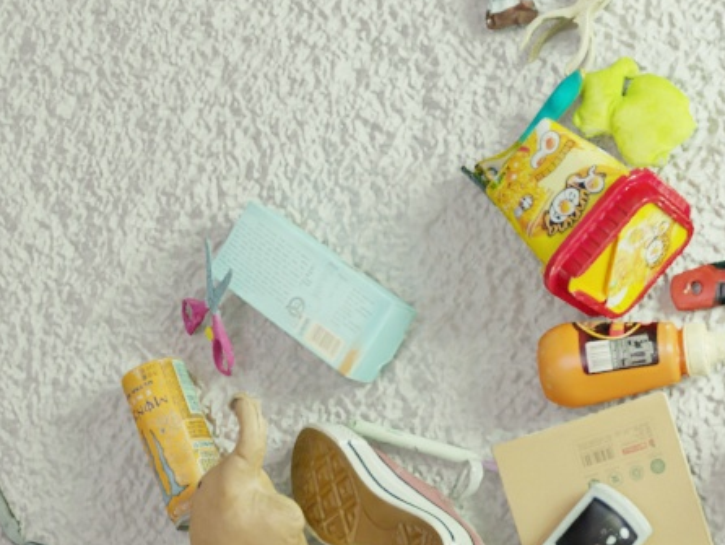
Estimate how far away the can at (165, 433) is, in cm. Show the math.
Opposite edges: (129, 371), (184, 530)
Real size parallel to the image plane ~ 14.7 cm
Size in the image = sqrt((184 - 129)**2 + (530 - 371)**2) = 168 px
Focal length ~ 1490 px
Distance = focal length * real size / size in the image = 1490 * 14.7 / 168 = 130.4 cm
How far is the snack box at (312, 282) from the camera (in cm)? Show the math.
Opposite edges: (227, 235), (396, 354)
Real size parallel to the image plane ~ 17.4 cm
Size in the image = sqrt((396 - 227)**2 + (354 - 235)**2) = 207 px
Distance = focal length * real size / size in the image = 1490 * 17.4 / 207 = 125.2 cm
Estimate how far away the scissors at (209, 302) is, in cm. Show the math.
Opposite edges: (209, 242), (214, 366)
Real size parallel to the image plane ~ 10.7 cm
Size in the image = sqrt((214 - 209)**2 + (366 - 242)**2) = 124 px
Distance = focal length * real size / size in the image = 1490 * 10.7 / 124 = 128.6 cm
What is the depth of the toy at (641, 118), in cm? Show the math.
Opposite edges: (582, 76), (684, 143)
Real size parallel to the image plane ~ 9.5 cm
Size in the image = sqrt((684 - 582)**2 + (143 - 76)**2) = 122 px
Distance = focal length * real size / size in the image = 1490 * 9.5 / 122 = 116.0 cm
